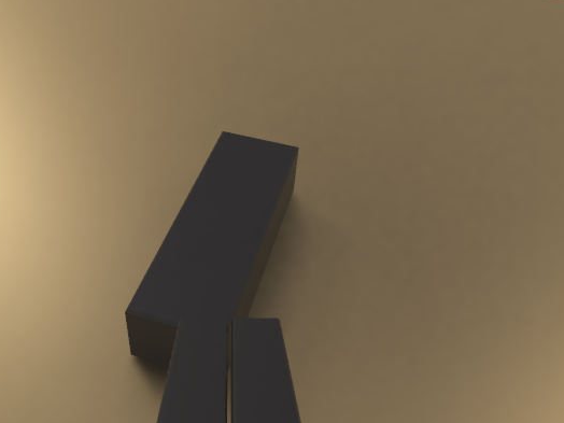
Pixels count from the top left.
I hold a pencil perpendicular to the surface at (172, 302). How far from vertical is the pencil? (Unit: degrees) 0°
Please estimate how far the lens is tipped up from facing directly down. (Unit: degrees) 46°
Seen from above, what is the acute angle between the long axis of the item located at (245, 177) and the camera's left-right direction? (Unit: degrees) 76°
